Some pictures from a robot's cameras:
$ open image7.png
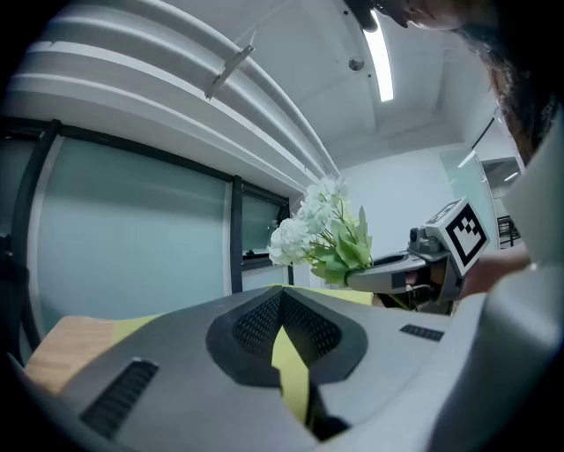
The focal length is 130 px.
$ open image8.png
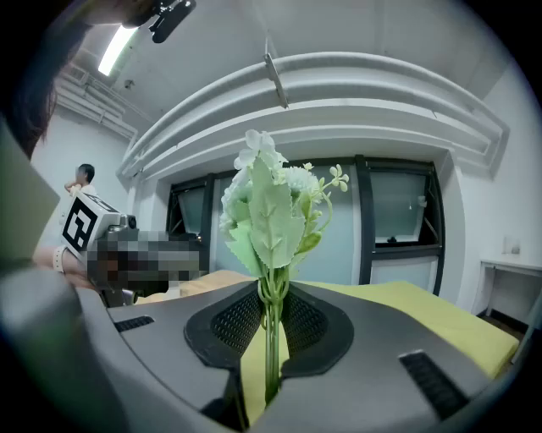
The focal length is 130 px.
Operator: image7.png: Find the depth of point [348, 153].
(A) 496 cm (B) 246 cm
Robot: B
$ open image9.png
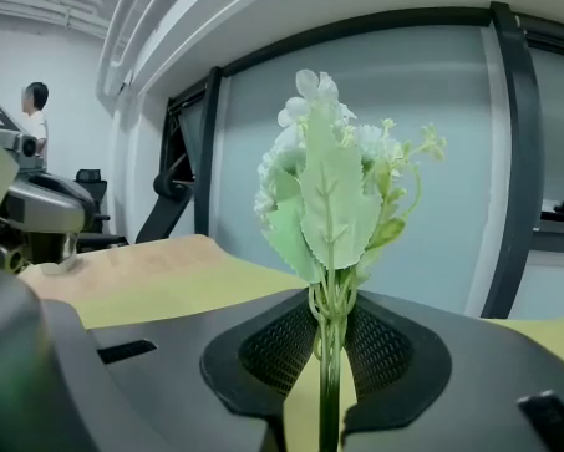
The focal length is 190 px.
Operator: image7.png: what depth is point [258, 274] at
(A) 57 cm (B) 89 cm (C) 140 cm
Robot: C
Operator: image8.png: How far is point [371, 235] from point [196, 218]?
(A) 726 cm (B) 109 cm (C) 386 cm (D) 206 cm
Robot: D
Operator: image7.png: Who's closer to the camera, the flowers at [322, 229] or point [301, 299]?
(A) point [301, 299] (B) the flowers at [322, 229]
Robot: A
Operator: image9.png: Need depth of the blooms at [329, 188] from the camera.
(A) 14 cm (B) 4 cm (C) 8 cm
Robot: C
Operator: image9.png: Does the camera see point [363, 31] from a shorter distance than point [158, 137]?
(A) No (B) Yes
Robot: B
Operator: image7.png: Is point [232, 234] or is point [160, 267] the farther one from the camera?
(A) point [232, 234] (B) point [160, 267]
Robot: A
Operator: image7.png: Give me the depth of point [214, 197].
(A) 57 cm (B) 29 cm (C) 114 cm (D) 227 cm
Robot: C
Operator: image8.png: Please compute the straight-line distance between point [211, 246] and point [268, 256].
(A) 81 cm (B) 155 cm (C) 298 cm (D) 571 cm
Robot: B
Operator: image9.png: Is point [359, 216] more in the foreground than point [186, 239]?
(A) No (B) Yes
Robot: B
